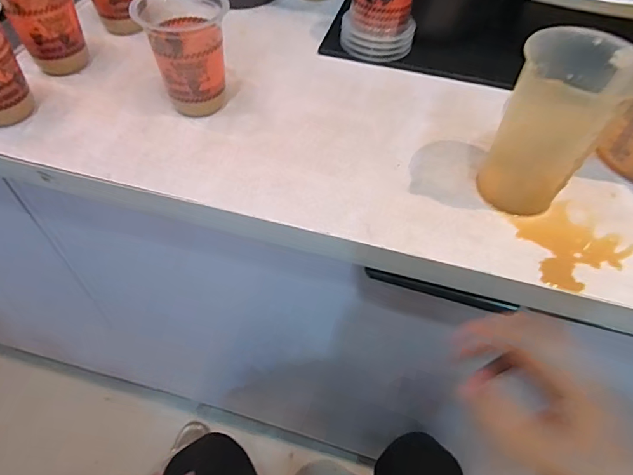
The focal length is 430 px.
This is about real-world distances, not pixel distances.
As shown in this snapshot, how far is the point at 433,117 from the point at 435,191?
121mm

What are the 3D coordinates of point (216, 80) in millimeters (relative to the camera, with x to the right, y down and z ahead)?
(-106, -163, 458)

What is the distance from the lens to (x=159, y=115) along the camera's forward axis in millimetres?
491

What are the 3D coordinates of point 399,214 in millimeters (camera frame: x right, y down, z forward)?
(78, -21, 409)

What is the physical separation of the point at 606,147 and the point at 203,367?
82.3cm

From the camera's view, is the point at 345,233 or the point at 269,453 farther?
the point at 269,453

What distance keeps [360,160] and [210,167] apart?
155 millimetres

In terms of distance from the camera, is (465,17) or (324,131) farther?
(465,17)

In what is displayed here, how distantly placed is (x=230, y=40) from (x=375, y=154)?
0.268 meters

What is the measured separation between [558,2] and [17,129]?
2.073 ft

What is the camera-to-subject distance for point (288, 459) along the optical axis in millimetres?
1075

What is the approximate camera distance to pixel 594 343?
123.2cm

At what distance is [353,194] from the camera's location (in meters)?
0.420

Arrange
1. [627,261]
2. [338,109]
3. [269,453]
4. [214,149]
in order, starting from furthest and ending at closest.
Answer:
[269,453], [338,109], [214,149], [627,261]

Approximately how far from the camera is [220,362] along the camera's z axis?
2.947ft

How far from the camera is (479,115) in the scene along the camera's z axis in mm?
503

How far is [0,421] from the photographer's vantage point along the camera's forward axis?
1155 millimetres

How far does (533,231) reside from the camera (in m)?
0.400

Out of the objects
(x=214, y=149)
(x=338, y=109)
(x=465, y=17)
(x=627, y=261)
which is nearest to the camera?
(x=627, y=261)

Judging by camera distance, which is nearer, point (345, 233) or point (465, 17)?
point (345, 233)

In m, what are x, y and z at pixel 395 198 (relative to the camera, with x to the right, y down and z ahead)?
(0.077, -0.037, 0.421)

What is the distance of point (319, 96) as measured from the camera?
523mm

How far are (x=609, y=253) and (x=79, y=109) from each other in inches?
22.29
